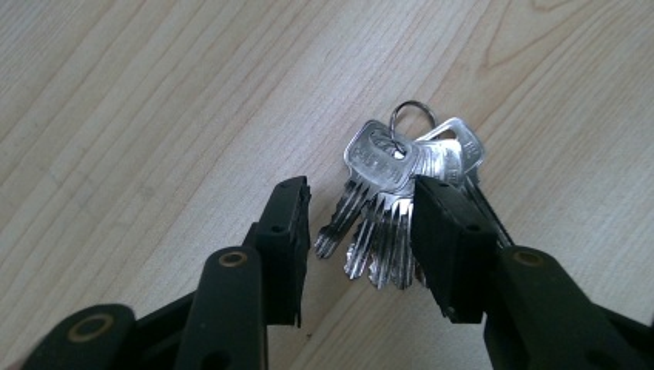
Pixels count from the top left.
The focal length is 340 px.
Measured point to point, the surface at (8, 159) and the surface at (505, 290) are 17.4 cm apart.
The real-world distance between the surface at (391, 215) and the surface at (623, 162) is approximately 8.3 cm.
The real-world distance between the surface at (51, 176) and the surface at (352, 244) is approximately 11.8 cm.
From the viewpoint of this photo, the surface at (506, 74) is 12.0 cm away.
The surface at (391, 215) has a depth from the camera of 11.8 cm.
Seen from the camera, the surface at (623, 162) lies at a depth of 11.5 cm.
